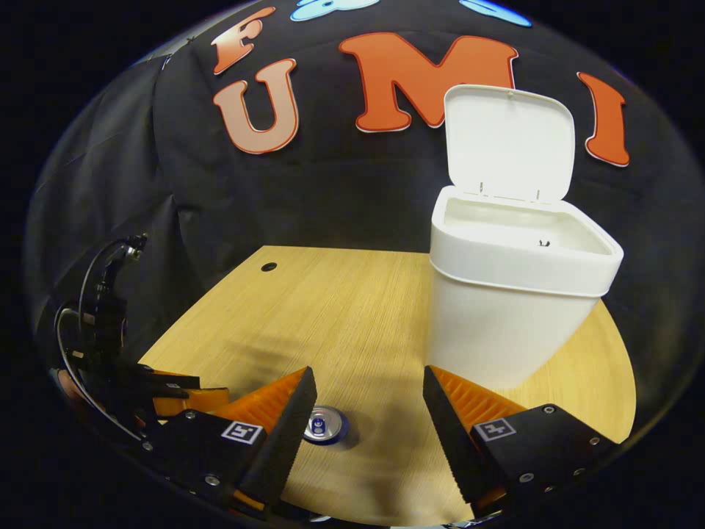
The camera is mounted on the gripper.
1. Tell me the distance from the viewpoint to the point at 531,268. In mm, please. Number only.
146
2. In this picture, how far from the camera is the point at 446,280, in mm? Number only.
203
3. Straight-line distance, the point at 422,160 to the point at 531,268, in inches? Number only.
14.2
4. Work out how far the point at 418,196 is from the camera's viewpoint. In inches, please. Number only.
18.7
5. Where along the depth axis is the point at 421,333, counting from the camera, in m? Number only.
0.392
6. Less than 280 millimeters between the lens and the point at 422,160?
No.
